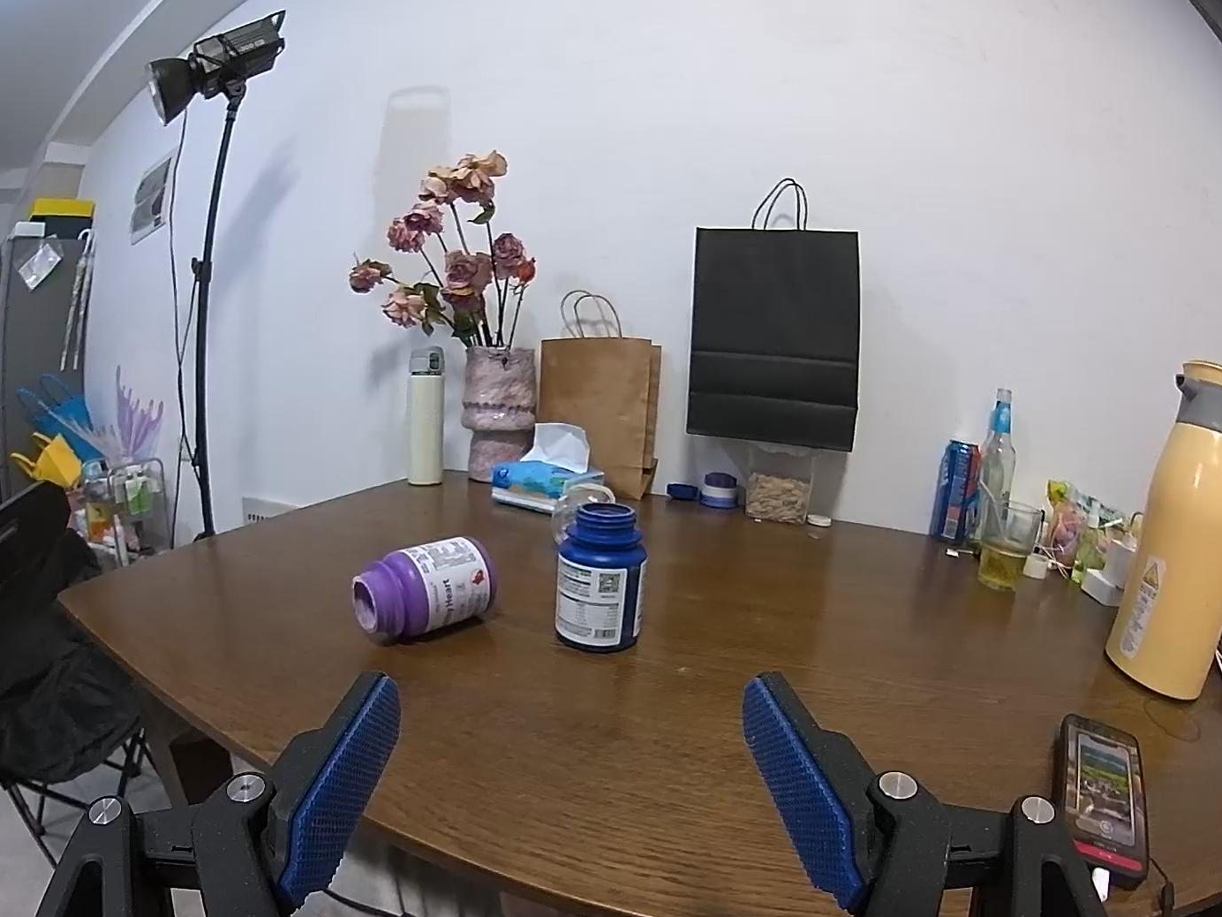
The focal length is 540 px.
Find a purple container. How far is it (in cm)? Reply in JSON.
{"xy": [426, 588], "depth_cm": 36.6}
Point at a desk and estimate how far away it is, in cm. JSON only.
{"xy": [888, 636], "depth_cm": 41.1}
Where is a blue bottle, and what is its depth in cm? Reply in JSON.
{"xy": [599, 579], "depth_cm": 36.5}
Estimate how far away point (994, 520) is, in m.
0.552
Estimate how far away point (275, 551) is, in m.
0.544
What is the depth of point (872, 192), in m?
0.678
